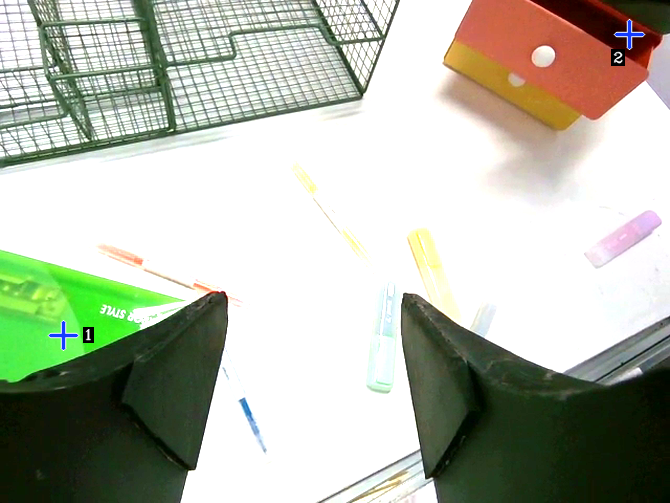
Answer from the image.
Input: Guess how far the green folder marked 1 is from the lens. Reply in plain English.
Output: From where the picture was taken, the green folder marked 1 is about 13 inches away.
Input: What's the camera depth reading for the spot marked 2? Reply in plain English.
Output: In camera coordinates, the spot marked 2 has a depth of 17 inches.
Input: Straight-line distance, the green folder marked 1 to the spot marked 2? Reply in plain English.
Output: Straight-line distance, the green folder marked 1 to the spot marked 2: 24 inches.
